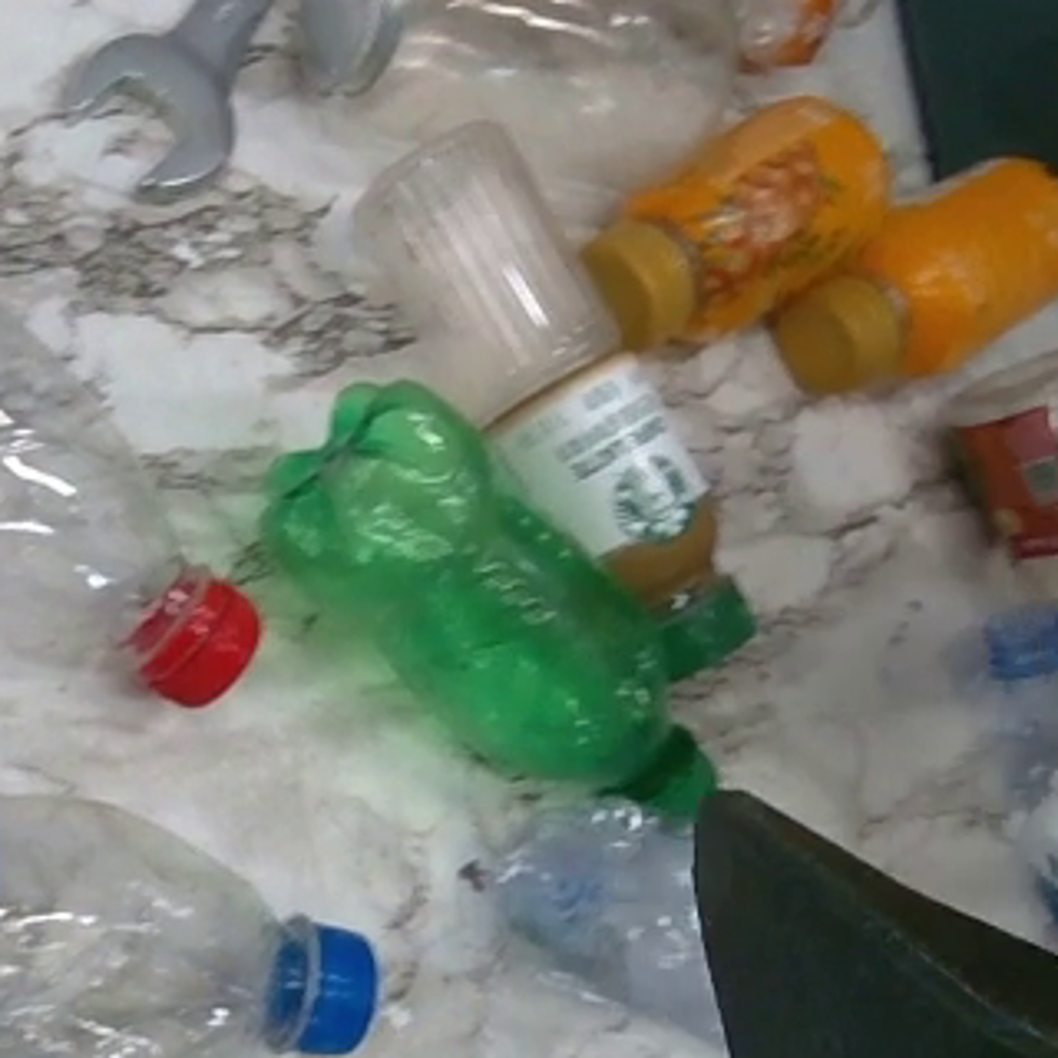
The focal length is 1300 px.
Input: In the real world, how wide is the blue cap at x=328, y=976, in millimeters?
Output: 26 millimeters.
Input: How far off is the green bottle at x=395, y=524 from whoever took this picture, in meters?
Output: 0.314 meters.
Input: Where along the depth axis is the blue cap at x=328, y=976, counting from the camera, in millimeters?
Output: 296 millimeters.
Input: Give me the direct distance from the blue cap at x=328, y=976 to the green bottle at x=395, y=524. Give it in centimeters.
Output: 10.8 centimeters.
